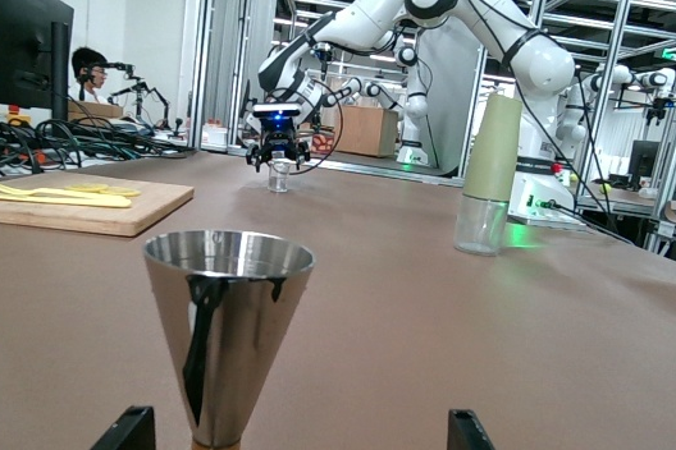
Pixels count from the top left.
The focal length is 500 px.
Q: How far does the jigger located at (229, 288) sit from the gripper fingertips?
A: 6.6 cm
